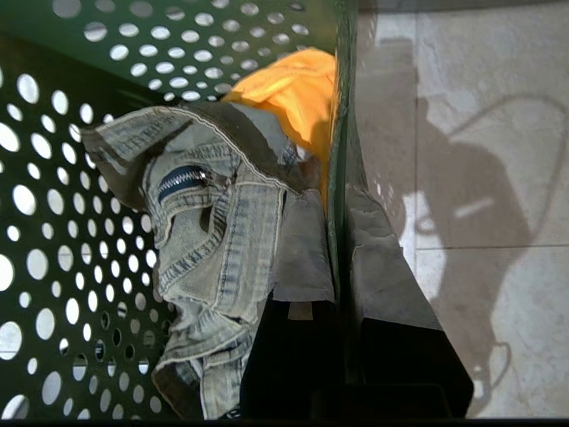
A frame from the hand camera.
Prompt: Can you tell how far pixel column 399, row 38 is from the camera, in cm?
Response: Around 63 cm.

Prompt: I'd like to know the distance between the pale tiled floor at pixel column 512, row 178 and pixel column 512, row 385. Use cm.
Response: approx 41 cm

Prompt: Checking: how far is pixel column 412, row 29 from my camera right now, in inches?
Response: Estimated at 25 in.

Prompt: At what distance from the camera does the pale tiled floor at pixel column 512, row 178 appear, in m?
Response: About 0.64 m.

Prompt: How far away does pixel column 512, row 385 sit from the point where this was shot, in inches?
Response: Looks like 28 in.

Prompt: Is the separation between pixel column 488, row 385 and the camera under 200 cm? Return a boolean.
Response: True

